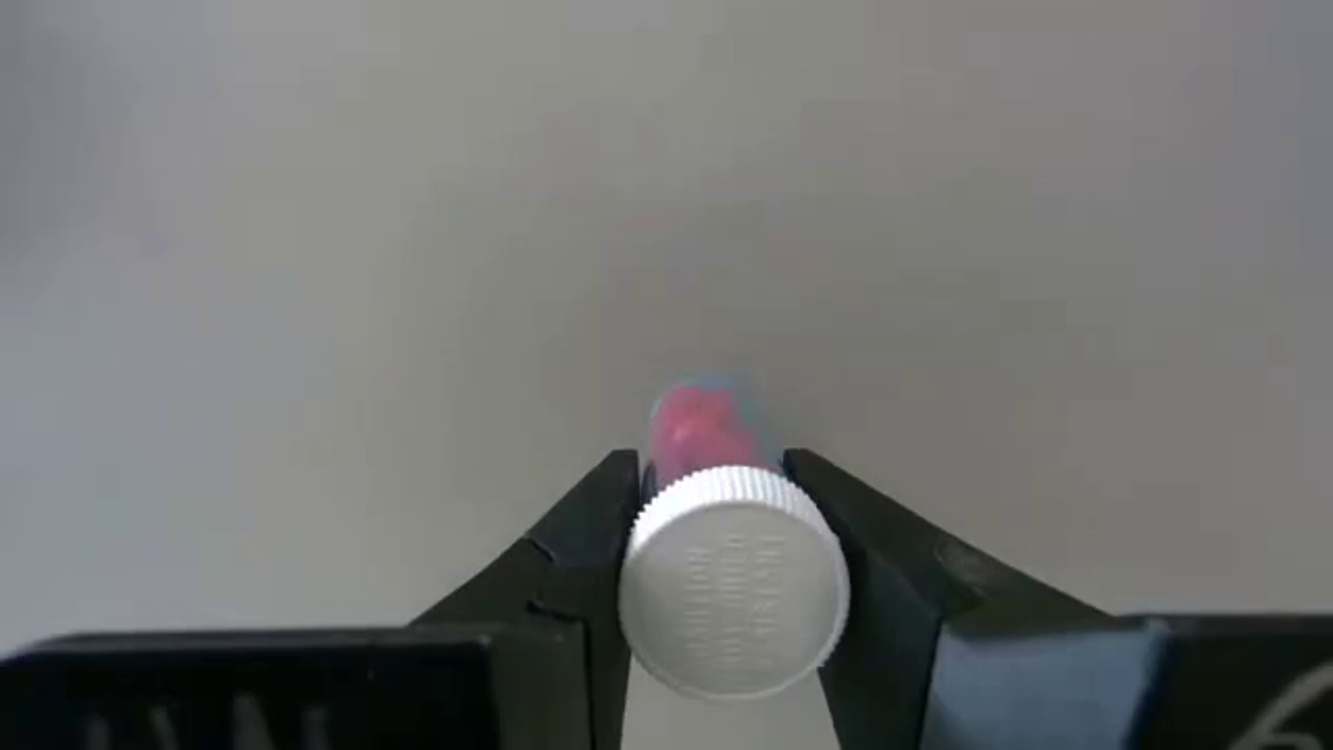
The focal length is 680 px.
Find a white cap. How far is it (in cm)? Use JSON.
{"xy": [734, 573], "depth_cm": 7.3}
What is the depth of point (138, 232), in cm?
19.4
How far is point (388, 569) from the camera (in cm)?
19.6
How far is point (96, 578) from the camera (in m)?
0.24
